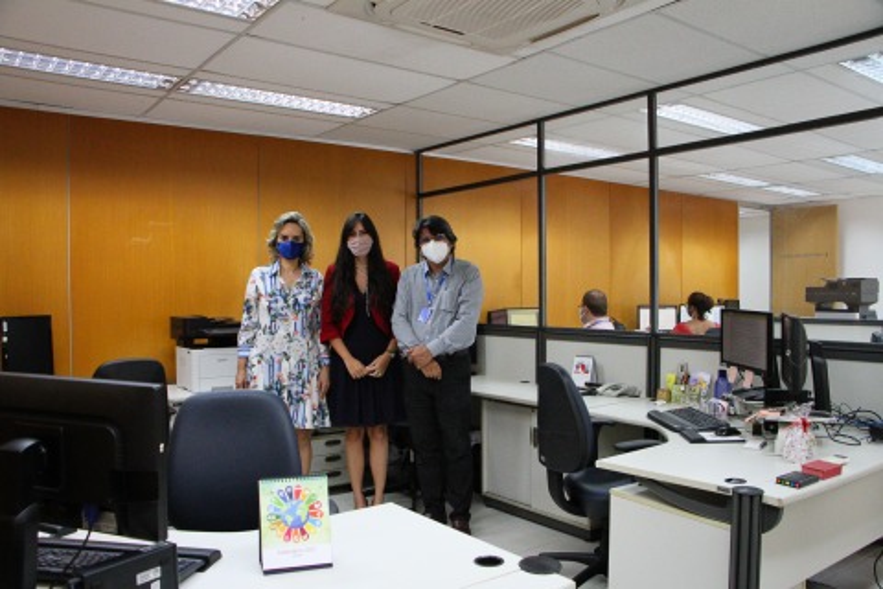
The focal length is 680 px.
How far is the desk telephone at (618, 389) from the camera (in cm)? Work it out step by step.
Edge pixels: (596, 390), (639, 390)
Actual size parallel to the image plane ~ 24.2 cm
Size in pixels = 639 - 596 = 43 px
Depth = focal length * actual size / size in pixels = 680 * 24.2 / 43 = 382.7 cm
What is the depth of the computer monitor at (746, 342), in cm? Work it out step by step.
Edge pixels: (746, 310), (746, 370)
Actual size parallel to the image plane ~ 27.6 cm
Size in pixels = 370 - 310 = 60 px
Depth = focal length * actual size / size in pixels = 680 * 27.6 / 60 = 312.8 cm
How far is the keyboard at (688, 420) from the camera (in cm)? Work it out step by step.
Edge pixels: (649, 418), (723, 420)
Actual size parallel to the image plane ~ 31.8 cm
Size in pixels = sqrt((723 - 649)**2 + (420 - 418)**2) = 74 px
Depth = focal length * actual size / size in pixels = 680 * 31.8 / 74 = 292.2 cm
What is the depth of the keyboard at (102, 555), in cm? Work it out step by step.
Edge pixels: (37, 547), (220, 557)
Actual size parallel to the image plane ~ 39.4 cm
Size in pixels = sqrt((220 - 37)**2 + (557 - 547)**2) = 183 px
Depth = focal length * actual size / size in pixels = 680 * 39.4 / 183 = 146.4 cm
